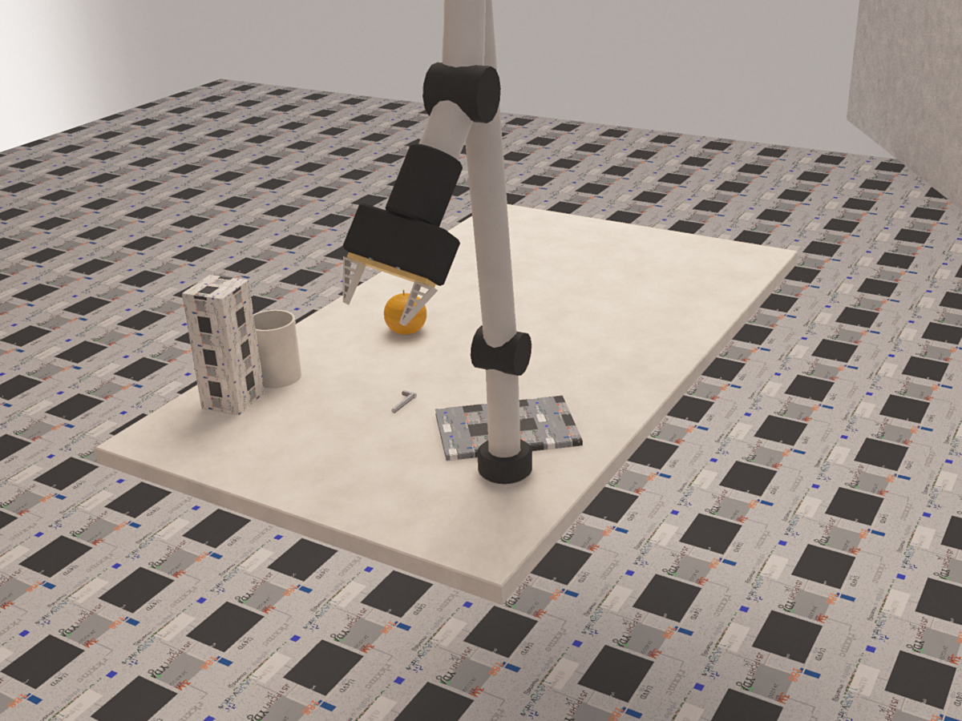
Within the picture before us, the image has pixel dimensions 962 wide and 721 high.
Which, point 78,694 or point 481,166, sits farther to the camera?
point 78,694

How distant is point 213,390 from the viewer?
1.738 m

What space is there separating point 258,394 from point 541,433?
45.8 cm

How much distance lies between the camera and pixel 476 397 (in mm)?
1764

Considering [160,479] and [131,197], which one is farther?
[131,197]

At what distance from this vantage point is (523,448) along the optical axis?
156.1 cm

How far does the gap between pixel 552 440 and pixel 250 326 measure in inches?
19.39

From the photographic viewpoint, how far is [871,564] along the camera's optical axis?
2.841 m

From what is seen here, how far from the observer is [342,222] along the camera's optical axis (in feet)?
16.935

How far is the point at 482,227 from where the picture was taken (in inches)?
54.16

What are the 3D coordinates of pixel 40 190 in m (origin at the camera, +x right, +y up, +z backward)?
(-2.208, 0.854, -5.738)

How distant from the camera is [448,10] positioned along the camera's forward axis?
1.186 meters

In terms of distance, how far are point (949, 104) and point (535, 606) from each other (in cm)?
348.0

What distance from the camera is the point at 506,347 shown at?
1460mm

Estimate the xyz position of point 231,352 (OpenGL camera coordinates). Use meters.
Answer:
(-0.370, 0.012, -1.695)

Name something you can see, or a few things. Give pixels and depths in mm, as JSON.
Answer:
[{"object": "book", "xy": [535, 423], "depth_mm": 1670}, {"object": "mug", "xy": [277, 348], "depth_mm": 1786}]

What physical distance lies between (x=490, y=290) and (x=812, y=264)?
338.2 cm

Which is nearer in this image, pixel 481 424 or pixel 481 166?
pixel 481 166
